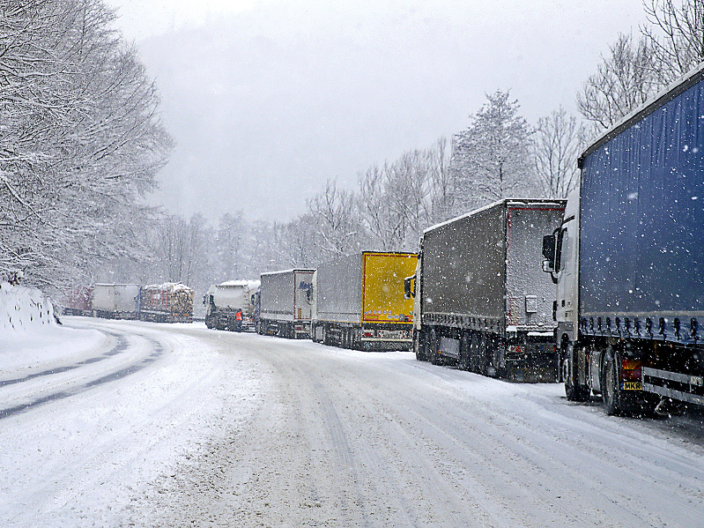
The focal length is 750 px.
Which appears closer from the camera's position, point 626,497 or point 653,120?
point 626,497

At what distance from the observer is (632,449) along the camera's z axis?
836cm

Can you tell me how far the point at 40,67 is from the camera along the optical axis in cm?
1643

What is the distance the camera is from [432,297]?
2320 centimetres

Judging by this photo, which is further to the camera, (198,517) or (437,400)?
(437,400)

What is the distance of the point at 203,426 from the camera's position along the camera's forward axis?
917cm

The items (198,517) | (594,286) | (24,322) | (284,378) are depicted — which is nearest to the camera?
(198,517)

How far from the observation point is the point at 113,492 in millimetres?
5731

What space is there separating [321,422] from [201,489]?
391 centimetres

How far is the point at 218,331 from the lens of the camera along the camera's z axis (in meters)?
50.6

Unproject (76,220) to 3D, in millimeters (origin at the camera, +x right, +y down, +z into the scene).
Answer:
(-10369, -1623, 27858)

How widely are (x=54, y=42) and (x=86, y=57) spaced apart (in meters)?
5.65

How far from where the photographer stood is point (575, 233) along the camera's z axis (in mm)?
13175

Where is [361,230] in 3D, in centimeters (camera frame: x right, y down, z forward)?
(83, -289, 6453)

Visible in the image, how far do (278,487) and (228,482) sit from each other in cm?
44

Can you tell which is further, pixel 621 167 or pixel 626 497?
pixel 621 167

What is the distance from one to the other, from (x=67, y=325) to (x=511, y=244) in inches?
1499

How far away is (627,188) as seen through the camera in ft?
33.6

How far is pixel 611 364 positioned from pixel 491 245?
657 centimetres

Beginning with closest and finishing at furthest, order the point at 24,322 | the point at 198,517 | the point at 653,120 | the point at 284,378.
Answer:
the point at 198,517 < the point at 653,120 < the point at 284,378 < the point at 24,322

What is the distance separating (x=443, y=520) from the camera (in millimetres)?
5222

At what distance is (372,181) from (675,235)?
53303 mm

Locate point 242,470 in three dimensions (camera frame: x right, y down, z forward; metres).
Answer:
(-0.99, 1.86, 6.73)
